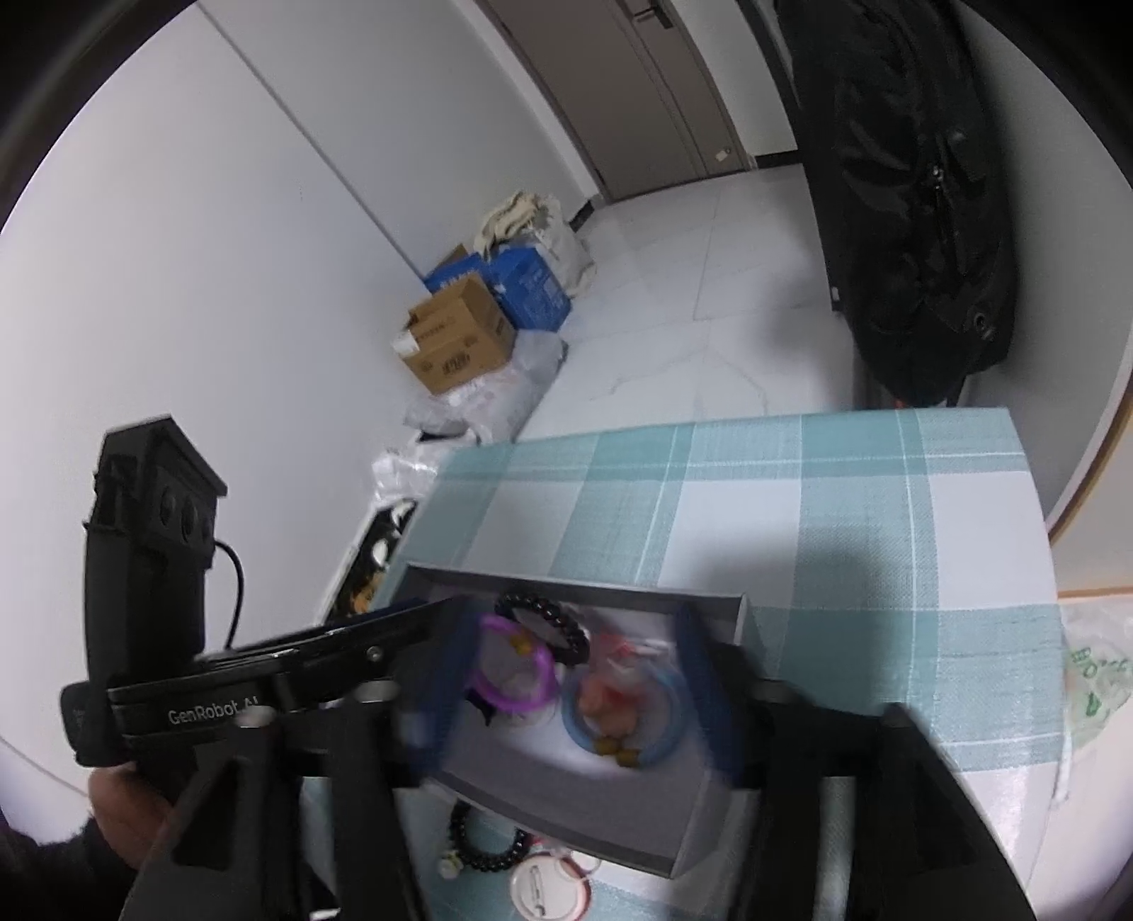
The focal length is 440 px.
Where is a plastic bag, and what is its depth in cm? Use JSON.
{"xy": [489, 407], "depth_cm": 105.3}
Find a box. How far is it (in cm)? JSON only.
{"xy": [454, 337], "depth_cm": 104.3}
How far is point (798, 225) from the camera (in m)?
1.145
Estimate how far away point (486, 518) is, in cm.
31.9
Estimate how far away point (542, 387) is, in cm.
115.5
